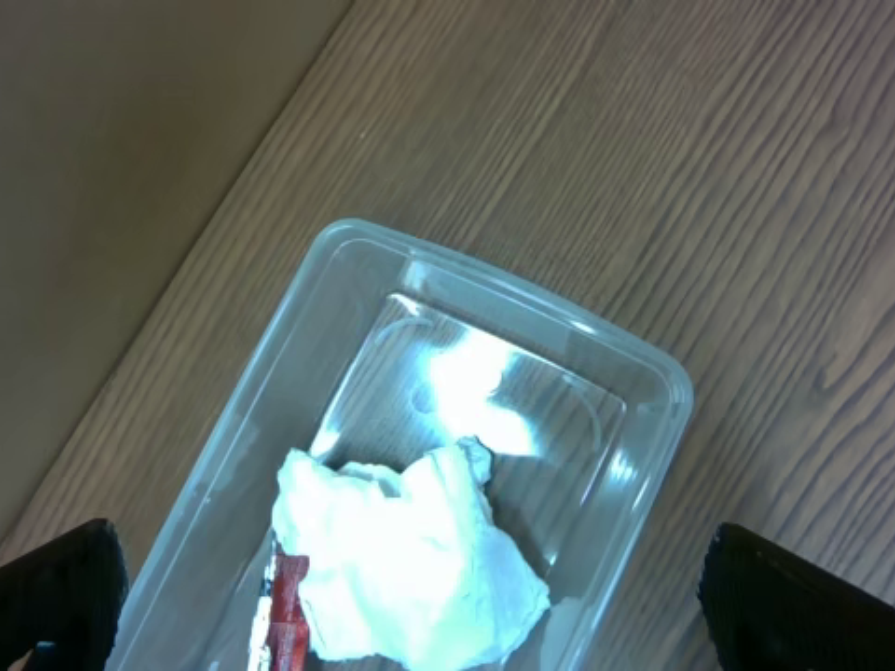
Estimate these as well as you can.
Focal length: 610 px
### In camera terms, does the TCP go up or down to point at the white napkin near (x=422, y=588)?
down

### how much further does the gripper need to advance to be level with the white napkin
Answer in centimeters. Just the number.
15.9

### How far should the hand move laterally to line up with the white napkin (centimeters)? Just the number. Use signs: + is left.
-0.5

